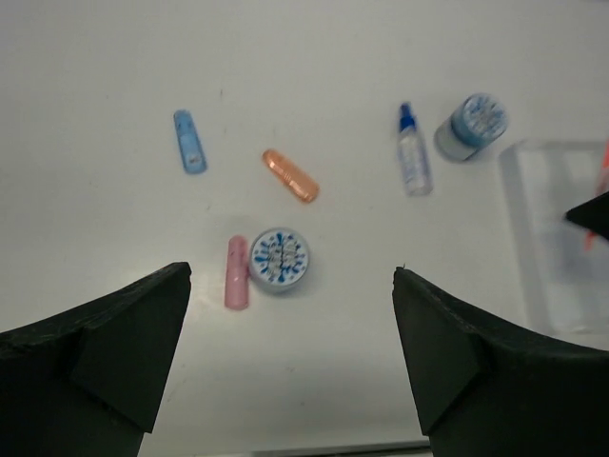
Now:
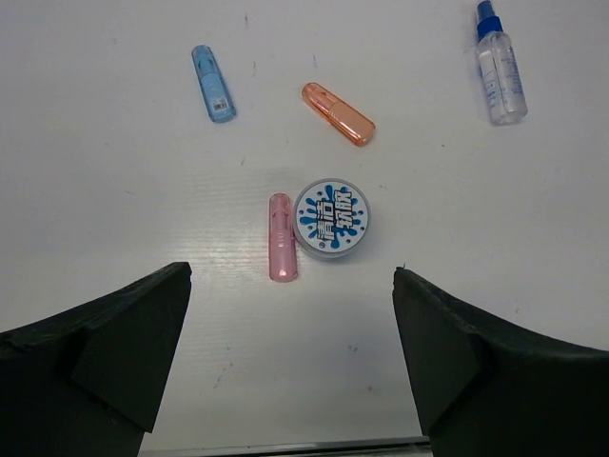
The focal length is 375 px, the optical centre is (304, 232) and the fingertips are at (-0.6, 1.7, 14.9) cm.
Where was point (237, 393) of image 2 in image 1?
[187, 407]
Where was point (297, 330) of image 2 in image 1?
[244, 352]
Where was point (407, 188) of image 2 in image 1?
[341, 238]
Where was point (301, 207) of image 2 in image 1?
[256, 248]
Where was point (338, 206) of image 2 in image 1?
[285, 249]
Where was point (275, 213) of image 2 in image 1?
[233, 252]
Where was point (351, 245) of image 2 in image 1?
[294, 281]
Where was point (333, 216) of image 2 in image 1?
[281, 257]
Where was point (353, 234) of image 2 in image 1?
[296, 272]
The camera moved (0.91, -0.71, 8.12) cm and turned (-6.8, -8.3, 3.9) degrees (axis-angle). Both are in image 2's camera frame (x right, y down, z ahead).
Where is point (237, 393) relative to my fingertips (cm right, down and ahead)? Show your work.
In image 1: (187, 407)
Lens distortion: small
Without the rotation = (187, 407) rotated by (6.8, 8.3, -3.9) degrees = (258, 356)
Disparity in y = 356 - 393 = -37 px
Pixels from centre = 356 - 232 = 124 px
Depth = (focal length × move down - pixels from centre × move ahead) / disparity = (375 × (-0.71) - 124 × 8.12) / (-37) = (-266.25 - 1006.88) / (-37) = -1273.13 / (-37) = 34.4 cm
Right of the camera = (x - centre x) × depth / focal length = (237 - 304) × 34.4 / 375 = -6.1 cm
Down from the camera = (y - centre y) × depth / focal length = (393 - 232) × 34.4 / 375 = 14.8 cm
Offset = (right, down, depth) - fingertips = (-6.1, 14.8, 34.4) - (-0.6, 1.7, 14.9) = (-5.5, 13.1, 19.5) cm
Is that point where the fingertips would close? no
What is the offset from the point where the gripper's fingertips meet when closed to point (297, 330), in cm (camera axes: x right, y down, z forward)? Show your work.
In image 1: (244, 352)
Lens distortion: small
Without the rotation = (244, 352) rotated by (6.8, 8.3, -3.9) degrees = (306, 305)
Disparity in y = 305 - 330 = -25 px
Pixels from centre = 305 - 232 = 73 px
Depth = (focal length × move down - pixels from centre × move ahead) / disparity = (375 × (-0.71) - 73 × 8.12) / (-25) = (-266.25 - 592.76) / (-25) = -859.01 / (-25) = 34.4 cm
Right of the camera = (x - centre x) × depth / focal length = (297 - 304) × 34.4 / 375 = -0.6 cm
Down from the camera = (y - centre y) × depth / focal length = (330 - 232) × 34.4 / 375 = 9.0 cm
Offset = (right, down, depth) - fingertips = (-0.6, 9.0, 34.4) - (-0.6, 1.7, 14.9) = (0.0, 7.3, 19.5) cm
Is that point where the fingertips would close? no
